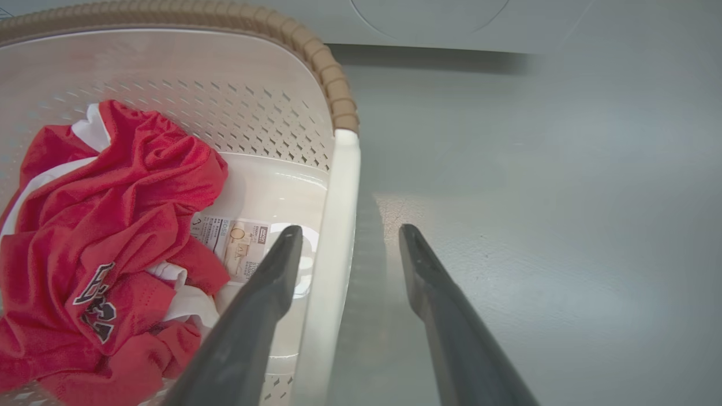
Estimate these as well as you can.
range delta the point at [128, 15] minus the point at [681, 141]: -74 millimeters.
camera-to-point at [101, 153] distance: 201 millimeters.
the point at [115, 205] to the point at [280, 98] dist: 130 millimeters.
